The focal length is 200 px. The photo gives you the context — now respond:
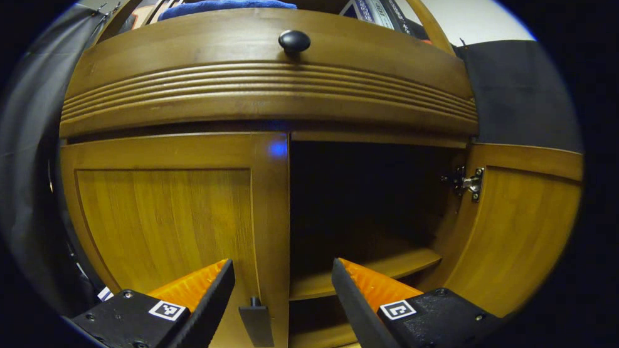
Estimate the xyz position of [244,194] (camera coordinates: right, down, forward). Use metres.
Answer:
(-0.053, 0.019, 0.158)

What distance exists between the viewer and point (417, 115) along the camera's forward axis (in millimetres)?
174

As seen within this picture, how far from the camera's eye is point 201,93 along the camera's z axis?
0.127 m

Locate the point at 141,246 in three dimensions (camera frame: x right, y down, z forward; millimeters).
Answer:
(-169, 88, 139)

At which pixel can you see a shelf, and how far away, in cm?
(379, 265), 26.0 cm

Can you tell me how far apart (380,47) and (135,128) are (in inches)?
9.70

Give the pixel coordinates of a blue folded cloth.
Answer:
(225, 5)

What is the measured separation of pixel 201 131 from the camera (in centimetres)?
13.8

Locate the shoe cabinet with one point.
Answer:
(266, 93)

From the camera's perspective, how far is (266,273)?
179mm

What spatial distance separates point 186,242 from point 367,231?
323 mm

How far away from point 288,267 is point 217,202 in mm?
103

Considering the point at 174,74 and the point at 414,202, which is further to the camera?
the point at 414,202

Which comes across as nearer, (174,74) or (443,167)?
(174,74)

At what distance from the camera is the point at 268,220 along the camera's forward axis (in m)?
0.168

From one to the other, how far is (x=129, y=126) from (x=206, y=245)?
0.143 meters

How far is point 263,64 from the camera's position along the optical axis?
135 mm

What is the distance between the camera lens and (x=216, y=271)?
12.0 cm

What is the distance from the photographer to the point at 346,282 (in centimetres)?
11.4

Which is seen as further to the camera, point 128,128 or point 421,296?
point 128,128
